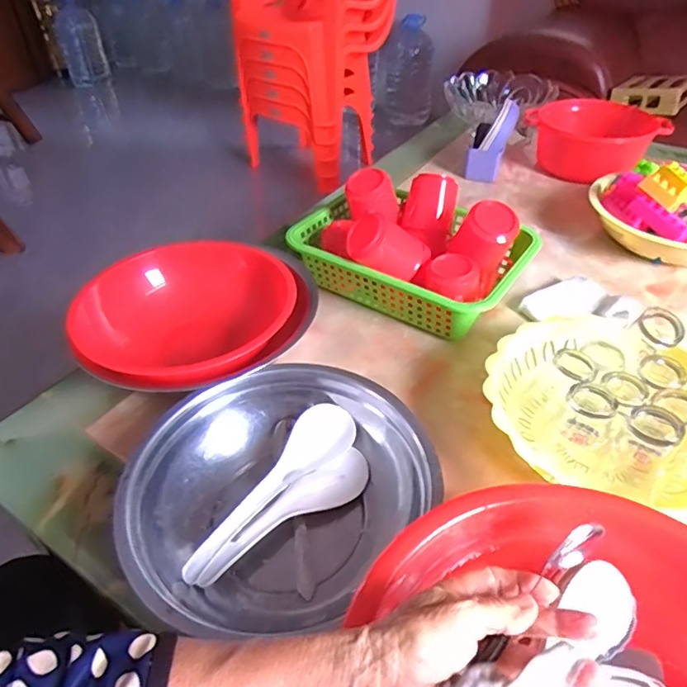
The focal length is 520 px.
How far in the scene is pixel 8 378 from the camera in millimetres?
1504

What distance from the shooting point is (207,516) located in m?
0.486

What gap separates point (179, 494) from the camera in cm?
47.9

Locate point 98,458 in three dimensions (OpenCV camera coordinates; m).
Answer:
(-0.251, 0.118, 0.535)

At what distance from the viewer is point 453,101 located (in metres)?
1.137

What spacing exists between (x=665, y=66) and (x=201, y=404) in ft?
6.305

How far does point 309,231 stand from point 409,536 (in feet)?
1.610

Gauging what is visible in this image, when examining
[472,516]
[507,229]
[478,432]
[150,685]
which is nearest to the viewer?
[150,685]

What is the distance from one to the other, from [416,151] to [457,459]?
0.842m

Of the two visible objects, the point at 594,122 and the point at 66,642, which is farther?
the point at 594,122

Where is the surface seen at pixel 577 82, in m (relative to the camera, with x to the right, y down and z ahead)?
(0.688, -0.765, 1.532)

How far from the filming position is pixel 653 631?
1.205 feet

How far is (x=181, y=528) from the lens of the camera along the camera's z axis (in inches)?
18.32

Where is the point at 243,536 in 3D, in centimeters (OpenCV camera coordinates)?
(-8.4, 16.2, 43.8)

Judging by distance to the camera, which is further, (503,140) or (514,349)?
(503,140)

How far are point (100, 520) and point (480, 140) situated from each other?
90.2 centimetres

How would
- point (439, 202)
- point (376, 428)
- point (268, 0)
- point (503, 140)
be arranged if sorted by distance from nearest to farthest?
point (376, 428) → point (439, 202) → point (503, 140) → point (268, 0)

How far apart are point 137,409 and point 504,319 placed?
1.555 ft

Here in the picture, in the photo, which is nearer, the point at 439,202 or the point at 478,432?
the point at 478,432

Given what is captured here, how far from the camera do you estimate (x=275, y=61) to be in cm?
187.9

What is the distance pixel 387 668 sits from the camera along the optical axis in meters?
0.274

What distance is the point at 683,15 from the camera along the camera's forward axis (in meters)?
1.657

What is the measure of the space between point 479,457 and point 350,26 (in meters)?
1.822
